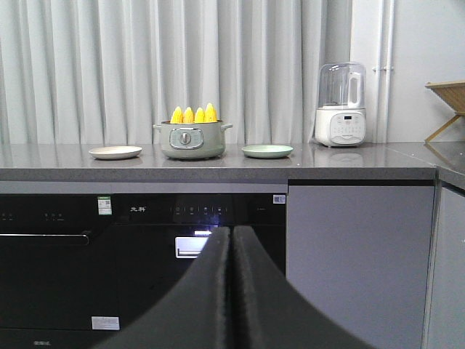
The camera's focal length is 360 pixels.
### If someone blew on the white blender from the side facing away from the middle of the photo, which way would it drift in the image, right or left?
Left.

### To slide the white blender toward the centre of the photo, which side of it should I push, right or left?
Right.

